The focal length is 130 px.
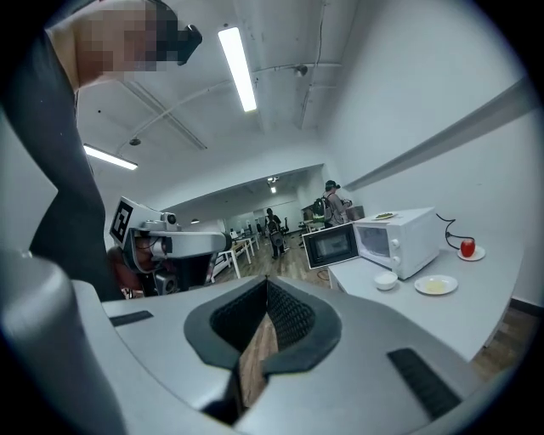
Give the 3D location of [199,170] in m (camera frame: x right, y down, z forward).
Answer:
(-1.832, -1.154, 2.937)

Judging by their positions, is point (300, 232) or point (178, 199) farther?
point (300, 232)

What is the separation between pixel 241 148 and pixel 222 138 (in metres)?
0.634

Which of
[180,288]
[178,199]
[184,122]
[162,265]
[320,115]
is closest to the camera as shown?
[162,265]

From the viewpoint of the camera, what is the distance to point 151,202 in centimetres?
304.8

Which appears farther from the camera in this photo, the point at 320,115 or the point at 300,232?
the point at 300,232

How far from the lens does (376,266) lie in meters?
0.568

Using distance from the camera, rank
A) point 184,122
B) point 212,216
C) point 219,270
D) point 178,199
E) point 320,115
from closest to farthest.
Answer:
point 184,122, point 320,115, point 178,199, point 219,270, point 212,216

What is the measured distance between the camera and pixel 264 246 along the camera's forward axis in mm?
5449

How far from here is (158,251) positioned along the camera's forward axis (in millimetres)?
128

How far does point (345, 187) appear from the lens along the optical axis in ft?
8.411

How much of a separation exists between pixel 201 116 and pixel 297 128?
2.200 meters

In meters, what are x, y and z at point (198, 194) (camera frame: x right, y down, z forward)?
(-1.823, -0.513, 2.959)

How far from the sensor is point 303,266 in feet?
9.148

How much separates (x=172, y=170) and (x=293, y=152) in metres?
3.293

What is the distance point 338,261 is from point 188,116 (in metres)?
3.175

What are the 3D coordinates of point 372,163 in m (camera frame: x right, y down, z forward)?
(1.478, -0.753, 1.499)

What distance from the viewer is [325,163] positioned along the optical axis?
2766 mm

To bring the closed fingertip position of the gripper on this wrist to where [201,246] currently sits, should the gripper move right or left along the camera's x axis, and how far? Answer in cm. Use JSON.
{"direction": "left", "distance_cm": 7.4}

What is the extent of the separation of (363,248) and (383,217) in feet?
1.000

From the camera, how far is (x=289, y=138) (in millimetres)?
2793

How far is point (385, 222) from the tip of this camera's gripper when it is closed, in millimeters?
659

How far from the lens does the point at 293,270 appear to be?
272.4cm

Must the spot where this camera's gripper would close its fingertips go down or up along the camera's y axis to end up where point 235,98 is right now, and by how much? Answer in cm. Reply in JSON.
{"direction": "up", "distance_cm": 215.6}

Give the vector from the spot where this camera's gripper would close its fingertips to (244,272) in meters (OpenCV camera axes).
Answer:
(-0.724, 1.519, 3.215)

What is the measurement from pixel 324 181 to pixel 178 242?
343.1 centimetres

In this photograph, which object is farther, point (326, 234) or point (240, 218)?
point (240, 218)
